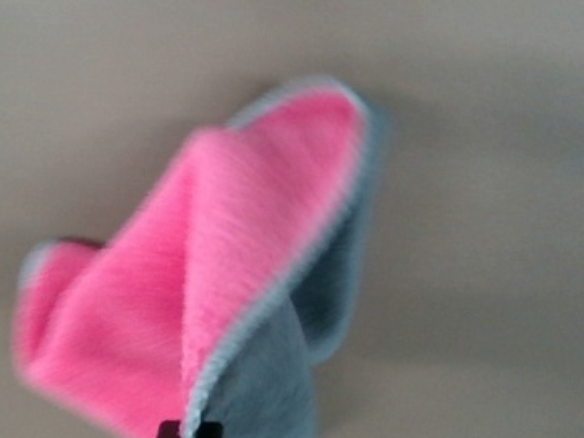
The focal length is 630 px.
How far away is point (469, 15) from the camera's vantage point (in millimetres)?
235

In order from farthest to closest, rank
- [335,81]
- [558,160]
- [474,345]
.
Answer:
[474,345]
[558,160]
[335,81]

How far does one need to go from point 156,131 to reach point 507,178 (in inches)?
5.54

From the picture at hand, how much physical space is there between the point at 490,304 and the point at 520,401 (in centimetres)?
5.4

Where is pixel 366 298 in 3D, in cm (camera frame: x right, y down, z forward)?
(3.2, 3.4, 27.4)

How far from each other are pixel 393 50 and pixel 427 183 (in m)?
0.054

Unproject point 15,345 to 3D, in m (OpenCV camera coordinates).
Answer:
(-0.129, 0.059, 0.279)

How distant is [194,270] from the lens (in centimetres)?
18.1

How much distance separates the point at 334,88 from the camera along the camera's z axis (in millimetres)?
227

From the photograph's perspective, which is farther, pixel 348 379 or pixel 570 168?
pixel 348 379

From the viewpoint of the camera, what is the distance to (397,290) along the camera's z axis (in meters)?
0.273

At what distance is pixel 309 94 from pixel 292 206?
0.056 metres

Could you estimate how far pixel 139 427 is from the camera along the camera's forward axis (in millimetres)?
275

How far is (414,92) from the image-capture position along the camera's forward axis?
0.244 meters

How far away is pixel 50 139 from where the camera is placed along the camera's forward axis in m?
0.246

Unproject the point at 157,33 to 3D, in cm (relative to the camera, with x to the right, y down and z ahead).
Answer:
(-5.1, -7.0, 23.3)

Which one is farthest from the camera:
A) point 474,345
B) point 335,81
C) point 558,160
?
point 474,345

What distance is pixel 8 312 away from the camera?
27.3 centimetres

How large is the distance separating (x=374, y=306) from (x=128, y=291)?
106 millimetres

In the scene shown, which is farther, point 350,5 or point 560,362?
point 560,362

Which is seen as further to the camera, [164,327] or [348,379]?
[348,379]

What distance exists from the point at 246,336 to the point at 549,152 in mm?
153

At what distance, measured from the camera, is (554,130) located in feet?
0.824
